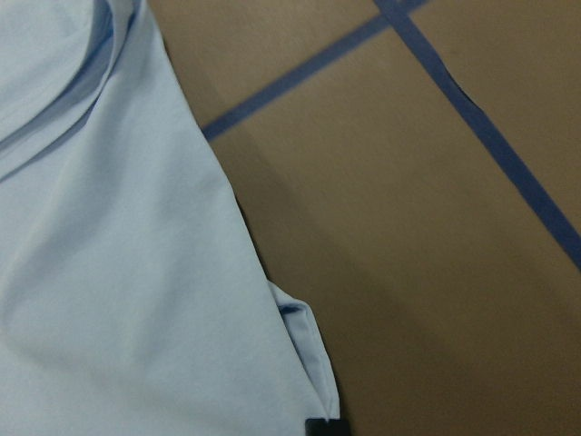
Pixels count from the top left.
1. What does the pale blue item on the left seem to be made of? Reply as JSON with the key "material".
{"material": "fabric"}
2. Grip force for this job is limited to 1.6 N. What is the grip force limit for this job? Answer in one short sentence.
The grip force limit is 1.6 N.
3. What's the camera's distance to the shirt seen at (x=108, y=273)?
22.4cm
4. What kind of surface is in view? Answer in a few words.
A brown surface with dark blue lines
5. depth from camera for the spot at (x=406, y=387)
19.2cm
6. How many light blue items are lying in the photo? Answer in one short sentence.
There is one light blue item.
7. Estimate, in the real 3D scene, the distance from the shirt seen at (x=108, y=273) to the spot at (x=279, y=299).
9.4cm
